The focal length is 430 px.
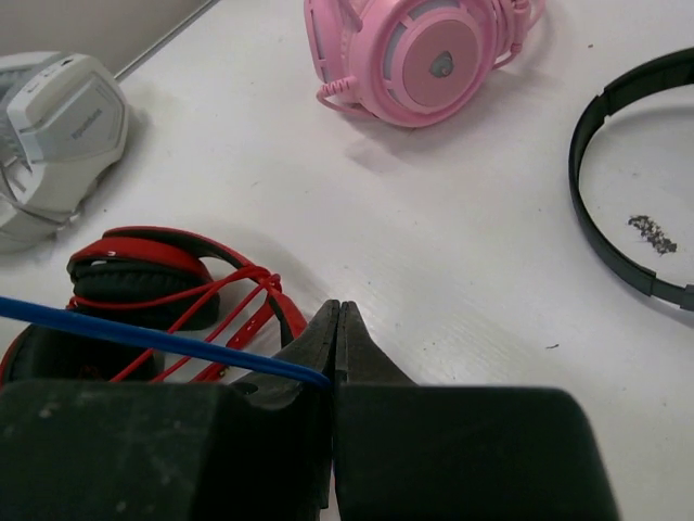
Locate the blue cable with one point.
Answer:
(163, 340)

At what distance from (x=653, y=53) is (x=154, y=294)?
366 millimetres

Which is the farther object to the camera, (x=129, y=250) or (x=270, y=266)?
(x=270, y=266)

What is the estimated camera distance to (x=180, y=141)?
408 mm

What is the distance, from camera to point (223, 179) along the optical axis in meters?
0.362

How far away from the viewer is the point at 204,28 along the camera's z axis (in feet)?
1.666

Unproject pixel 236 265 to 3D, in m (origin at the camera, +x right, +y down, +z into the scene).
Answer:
(-0.068, 0.005, 0.243)

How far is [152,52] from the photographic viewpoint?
0.531 metres

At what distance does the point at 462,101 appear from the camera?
30.2 centimetres

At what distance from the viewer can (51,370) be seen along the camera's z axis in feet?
0.701

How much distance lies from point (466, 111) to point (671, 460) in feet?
0.814

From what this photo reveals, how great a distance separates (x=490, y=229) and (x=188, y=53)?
41.8 centimetres

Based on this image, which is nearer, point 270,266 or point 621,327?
point 621,327

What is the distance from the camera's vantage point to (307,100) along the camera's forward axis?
0.383 metres

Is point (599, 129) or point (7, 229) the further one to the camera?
point (7, 229)

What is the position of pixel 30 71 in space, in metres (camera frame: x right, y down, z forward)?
(-0.282, -0.161, 0.364)

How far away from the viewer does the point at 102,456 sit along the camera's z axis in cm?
3.0

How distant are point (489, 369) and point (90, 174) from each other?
37.6cm
